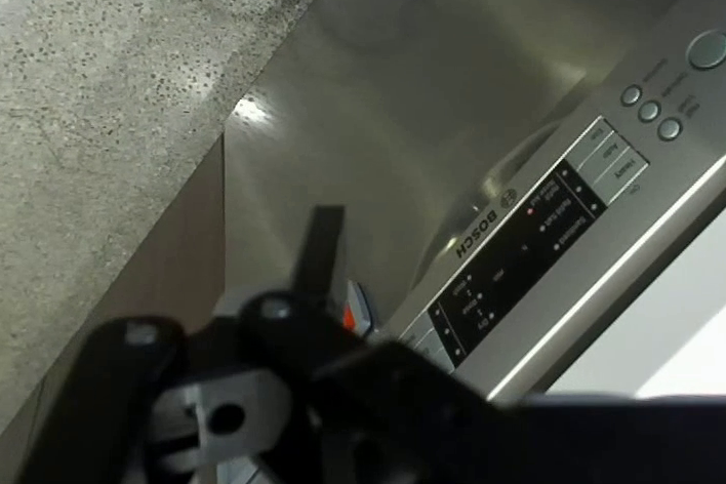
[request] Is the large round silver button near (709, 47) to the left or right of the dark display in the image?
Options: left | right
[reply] right
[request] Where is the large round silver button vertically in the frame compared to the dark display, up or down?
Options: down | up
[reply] up
